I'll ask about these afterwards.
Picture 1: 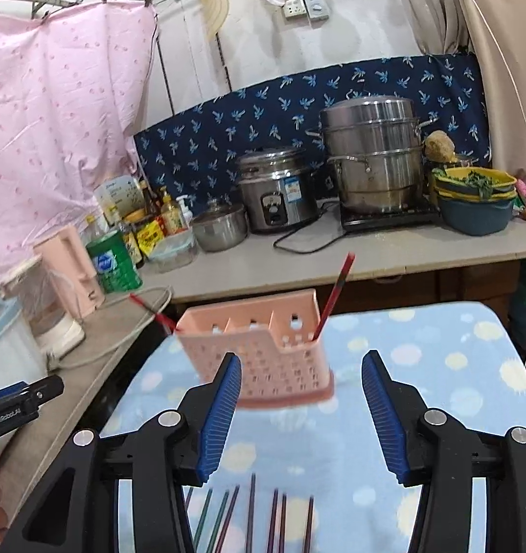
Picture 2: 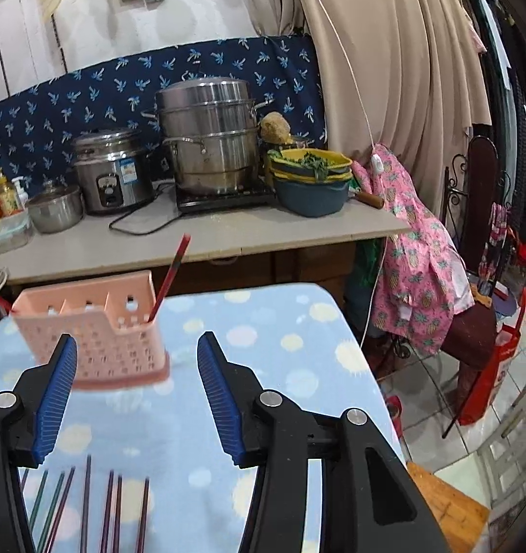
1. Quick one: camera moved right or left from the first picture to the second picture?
right
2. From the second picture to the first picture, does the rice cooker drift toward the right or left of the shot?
right
